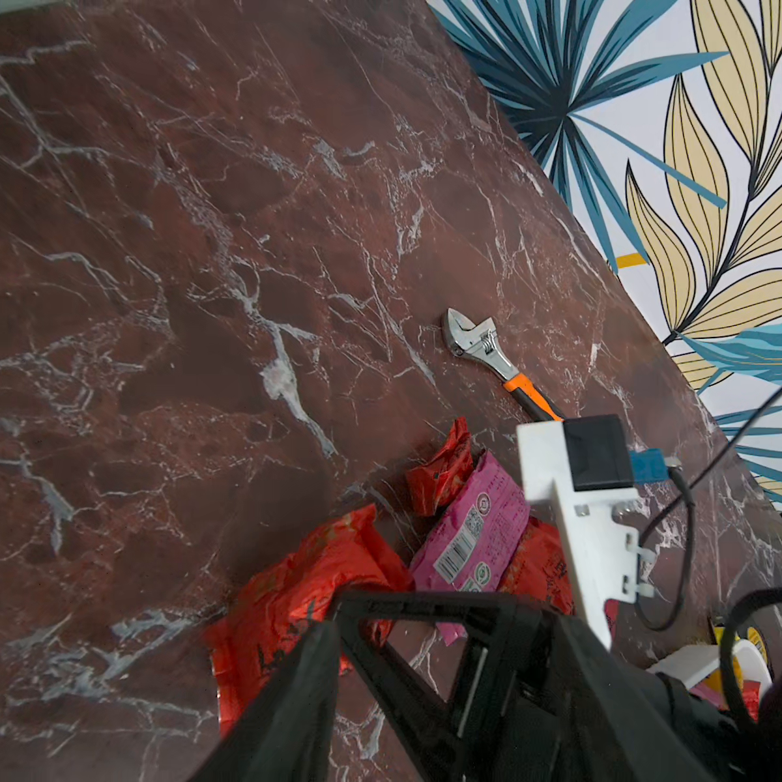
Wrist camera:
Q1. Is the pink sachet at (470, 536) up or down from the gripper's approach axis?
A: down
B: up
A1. A

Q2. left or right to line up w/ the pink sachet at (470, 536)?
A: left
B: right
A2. B

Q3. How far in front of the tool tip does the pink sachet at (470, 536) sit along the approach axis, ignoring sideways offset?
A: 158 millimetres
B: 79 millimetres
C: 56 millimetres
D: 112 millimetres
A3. A

